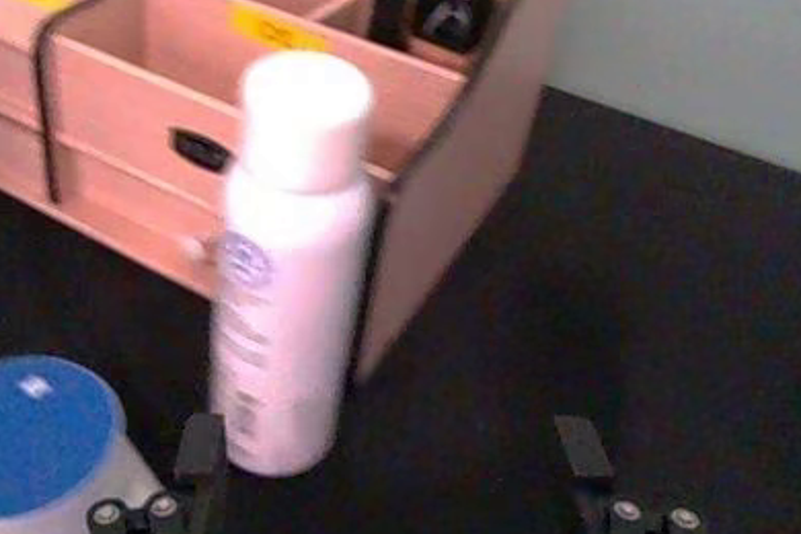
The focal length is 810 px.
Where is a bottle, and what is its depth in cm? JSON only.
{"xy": [286, 298], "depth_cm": 23.1}
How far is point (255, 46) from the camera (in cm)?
35.1
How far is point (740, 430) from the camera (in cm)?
32.6
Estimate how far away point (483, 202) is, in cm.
40.5
